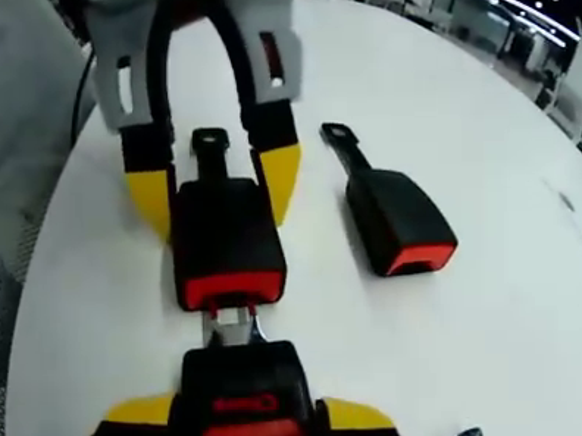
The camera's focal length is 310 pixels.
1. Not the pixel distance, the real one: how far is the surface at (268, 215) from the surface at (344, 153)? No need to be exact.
11 centimetres
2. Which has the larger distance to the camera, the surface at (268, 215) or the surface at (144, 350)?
The surface at (268, 215)
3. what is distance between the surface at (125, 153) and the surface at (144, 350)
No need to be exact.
9 centimetres
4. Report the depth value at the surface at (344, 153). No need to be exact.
24 centimetres
